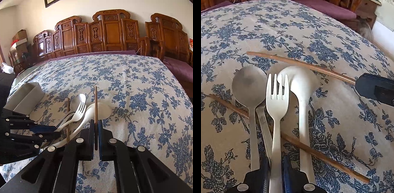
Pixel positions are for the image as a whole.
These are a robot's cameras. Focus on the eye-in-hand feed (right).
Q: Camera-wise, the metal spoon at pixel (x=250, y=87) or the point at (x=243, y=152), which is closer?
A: the point at (x=243, y=152)
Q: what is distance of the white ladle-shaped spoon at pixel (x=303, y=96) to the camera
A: 0.154 meters
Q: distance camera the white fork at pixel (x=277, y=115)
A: 0.146 meters
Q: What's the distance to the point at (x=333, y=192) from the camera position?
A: 0.111 meters
